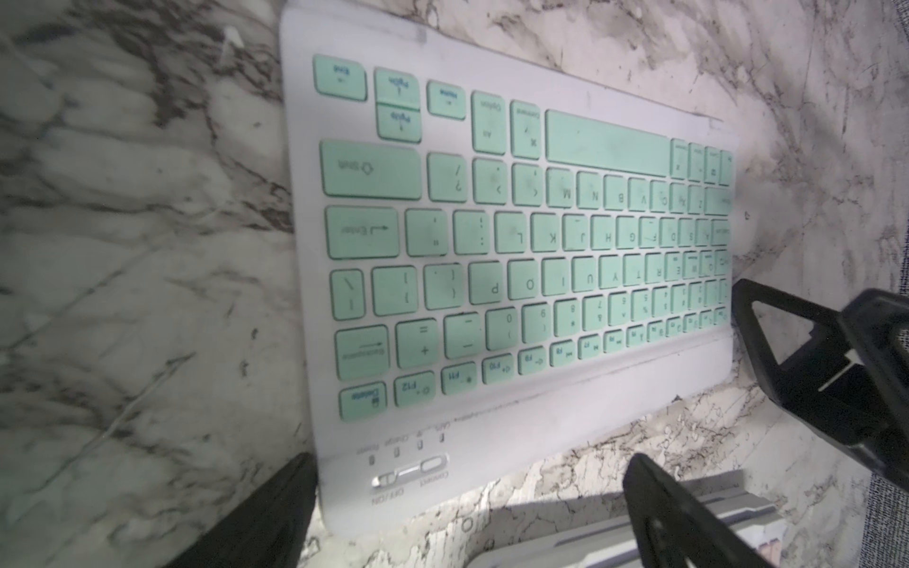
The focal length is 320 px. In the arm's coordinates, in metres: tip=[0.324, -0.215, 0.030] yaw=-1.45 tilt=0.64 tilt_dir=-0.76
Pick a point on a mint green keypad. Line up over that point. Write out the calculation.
Mint green keypad: at (484, 273)
Going straight down, the gripper lands at: (436, 436)
Offset right in the picture ~ 0.019 m
Offset up in the picture ~ 0.054 m
Picture right, in the arm's axes = (cos(yaw), sin(yaw)) = (cos(-1.45), sin(-1.45)) = (0.121, -0.993)
Picture up, in the arm's axes = (-sin(yaw), cos(yaw)) = (0.993, 0.121)
Move = offset right * picture right + offset up * picture up = 0.019 * (0.121, -0.993) + 0.054 * (0.993, 0.121) = (0.056, -0.012) m
Goal = tip + move = (0.324, -0.215) + (0.056, -0.012) = (0.380, -0.227) m
Distance to move = sqrt(0.056**2 + (-0.012)**2) = 0.057 m
Lined up before moving (within 0.02 m)? 0.057 >= 0.02, so no
